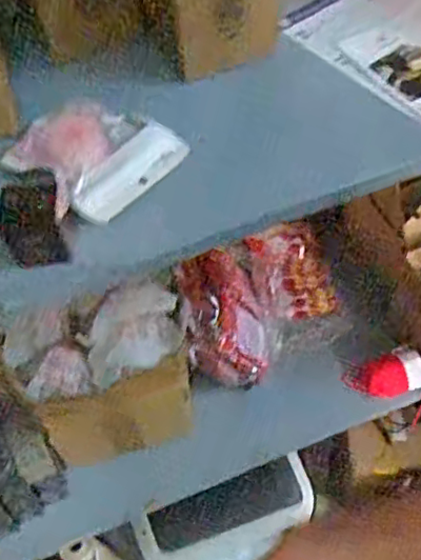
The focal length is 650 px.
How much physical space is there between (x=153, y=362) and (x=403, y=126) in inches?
16.85

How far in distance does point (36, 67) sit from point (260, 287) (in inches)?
20.04

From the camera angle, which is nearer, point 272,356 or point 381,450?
point 272,356

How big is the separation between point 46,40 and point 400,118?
35.3cm

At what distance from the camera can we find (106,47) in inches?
28.39

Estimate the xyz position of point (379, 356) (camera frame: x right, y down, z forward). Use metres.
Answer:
(0.273, 0.126, 1.030)

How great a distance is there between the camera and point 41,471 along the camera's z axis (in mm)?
908

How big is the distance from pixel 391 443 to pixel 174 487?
1.474 ft

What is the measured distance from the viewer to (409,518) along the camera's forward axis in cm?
125.3

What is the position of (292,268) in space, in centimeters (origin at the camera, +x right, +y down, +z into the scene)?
(14.4, -1.2, 115.3)

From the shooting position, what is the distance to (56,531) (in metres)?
1.269

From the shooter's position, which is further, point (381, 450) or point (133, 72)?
point (381, 450)

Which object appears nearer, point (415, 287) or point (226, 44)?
point (226, 44)

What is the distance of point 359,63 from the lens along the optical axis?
0.725m

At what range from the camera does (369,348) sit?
1.031 meters

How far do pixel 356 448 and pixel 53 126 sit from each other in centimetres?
89.7

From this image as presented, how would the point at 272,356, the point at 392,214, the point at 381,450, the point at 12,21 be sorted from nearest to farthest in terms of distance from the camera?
the point at 12,21 < the point at 392,214 < the point at 272,356 < the point at 381,450

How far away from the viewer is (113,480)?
4.079ft

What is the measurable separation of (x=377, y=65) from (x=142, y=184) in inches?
10.98

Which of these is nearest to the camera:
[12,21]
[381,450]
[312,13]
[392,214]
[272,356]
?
[12,21]

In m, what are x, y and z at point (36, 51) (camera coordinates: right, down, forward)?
(-0.168, -0.214, 0.717)

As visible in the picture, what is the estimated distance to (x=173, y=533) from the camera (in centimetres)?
122.5

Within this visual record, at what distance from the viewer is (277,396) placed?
1.131m
